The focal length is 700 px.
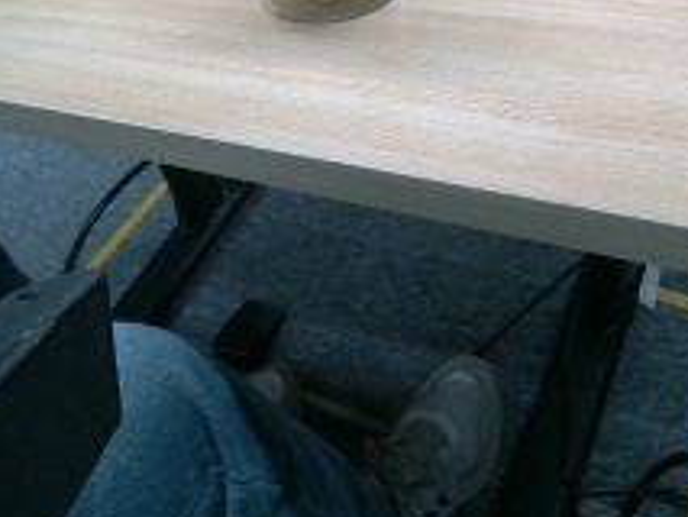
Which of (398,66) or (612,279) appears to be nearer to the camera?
(398,66)

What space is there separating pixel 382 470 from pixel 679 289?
404 mm

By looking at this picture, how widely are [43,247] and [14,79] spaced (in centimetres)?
72.7

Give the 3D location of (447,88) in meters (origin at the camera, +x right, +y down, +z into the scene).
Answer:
(0.030, -0.050, 0.205)

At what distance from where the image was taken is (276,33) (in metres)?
0.24

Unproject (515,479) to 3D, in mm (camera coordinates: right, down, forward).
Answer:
(150, 194, 612)

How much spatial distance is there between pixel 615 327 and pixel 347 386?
0.900 feet

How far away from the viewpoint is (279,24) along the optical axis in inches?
9.62

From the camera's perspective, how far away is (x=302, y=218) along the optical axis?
87.8 centimetres

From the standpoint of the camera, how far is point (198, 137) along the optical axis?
21.0 centimetres

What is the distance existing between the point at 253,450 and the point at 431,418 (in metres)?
0.32

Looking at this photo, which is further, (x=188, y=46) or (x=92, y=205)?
(x=92, y=205)

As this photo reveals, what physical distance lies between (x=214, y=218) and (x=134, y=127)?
0.66m

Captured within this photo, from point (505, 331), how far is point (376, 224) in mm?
213

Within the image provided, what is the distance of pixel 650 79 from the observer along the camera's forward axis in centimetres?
19.2

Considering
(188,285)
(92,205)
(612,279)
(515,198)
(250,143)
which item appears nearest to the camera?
(515,198)

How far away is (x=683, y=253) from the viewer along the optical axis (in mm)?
164

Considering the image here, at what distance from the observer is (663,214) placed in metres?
0.16

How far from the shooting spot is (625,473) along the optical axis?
62.1 cm

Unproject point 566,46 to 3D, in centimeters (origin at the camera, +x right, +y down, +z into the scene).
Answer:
(6.7, -6.4, 20.8)

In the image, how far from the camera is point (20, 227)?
0.95 metres

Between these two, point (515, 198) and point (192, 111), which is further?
point (192, 111)

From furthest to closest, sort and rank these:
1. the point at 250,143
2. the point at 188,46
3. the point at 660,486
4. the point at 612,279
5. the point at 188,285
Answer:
the point at 188,285
the point at 612,279
the point at 660,486
the point at 188,46
the point at 250,143
